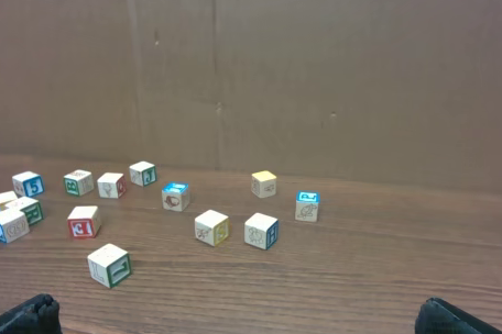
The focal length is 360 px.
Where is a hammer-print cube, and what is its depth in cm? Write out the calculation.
Location: (85, 218)
Endpoints: (84, 207), (84, 237)
Size in the image = 237 - 207 = 30 px
Physical size ≈ 3.9 cm
Depth = focal length × physical size / size in the image = 360 × 3.9 / 30 = 46.8 cm
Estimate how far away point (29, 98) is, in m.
0.681
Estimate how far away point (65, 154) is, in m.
0.718
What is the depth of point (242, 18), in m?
0.544
